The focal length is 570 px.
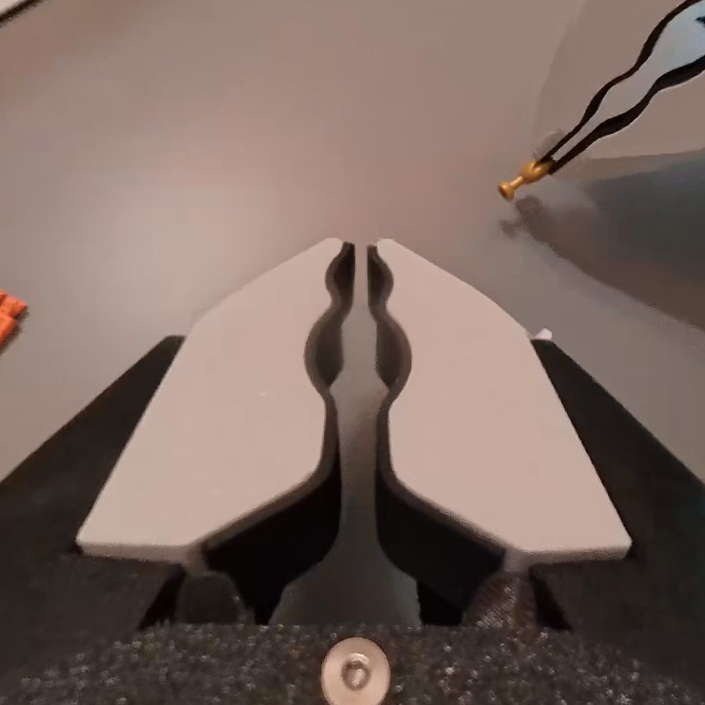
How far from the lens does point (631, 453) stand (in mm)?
77

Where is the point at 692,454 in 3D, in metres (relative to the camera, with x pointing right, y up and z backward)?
(0.110, -0.031, -0.184)

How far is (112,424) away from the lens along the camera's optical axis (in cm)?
8.0

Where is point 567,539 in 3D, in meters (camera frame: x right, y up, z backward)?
(0.025, -0.021, -0.067)

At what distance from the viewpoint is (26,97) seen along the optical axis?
0.205 m

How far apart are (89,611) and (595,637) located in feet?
0.166

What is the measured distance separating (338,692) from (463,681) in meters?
0.011

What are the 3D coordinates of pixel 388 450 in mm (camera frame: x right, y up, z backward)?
(5, -12, -77)

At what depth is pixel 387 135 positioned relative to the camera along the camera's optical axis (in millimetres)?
212

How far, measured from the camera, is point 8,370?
0.578 feet

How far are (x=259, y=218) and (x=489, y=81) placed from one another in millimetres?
116

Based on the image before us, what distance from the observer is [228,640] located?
0.055m

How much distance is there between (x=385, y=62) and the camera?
224 mm

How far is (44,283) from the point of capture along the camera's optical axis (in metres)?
0.185

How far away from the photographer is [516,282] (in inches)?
7.79
